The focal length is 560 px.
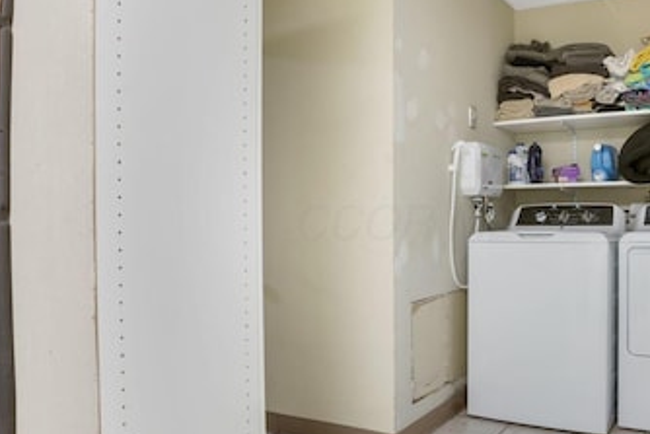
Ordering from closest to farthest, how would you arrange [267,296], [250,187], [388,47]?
[250,187] < [388,47] < [267,296]

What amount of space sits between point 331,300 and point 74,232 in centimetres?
166

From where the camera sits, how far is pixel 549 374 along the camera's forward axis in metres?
2.76

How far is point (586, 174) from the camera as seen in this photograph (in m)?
3.48

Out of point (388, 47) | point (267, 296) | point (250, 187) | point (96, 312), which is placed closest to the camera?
point (96, 312)

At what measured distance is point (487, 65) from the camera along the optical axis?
3486 mm

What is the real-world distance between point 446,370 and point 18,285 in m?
2.24

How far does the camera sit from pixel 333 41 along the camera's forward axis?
2.75m

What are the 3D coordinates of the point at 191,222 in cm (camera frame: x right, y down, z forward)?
(-30, 1, 138)

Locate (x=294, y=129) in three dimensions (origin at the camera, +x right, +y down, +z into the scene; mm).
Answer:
(-131, -447, 2923)

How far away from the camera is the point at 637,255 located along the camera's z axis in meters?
2.66

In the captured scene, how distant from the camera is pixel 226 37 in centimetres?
148

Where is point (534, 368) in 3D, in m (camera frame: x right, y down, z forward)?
(1.11, 0.81, 2.80)

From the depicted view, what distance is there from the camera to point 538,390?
9.16 ft

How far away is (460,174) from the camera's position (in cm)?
309

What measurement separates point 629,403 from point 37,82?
9.35 ft

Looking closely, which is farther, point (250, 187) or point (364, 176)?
point (364, 176)

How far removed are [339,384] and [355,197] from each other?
0.92 m

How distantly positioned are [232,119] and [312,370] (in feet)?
5.62

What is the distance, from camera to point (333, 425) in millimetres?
2771

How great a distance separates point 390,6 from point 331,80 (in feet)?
1.48

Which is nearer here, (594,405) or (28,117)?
(28,117)

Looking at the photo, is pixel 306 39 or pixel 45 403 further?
pixel 306 39
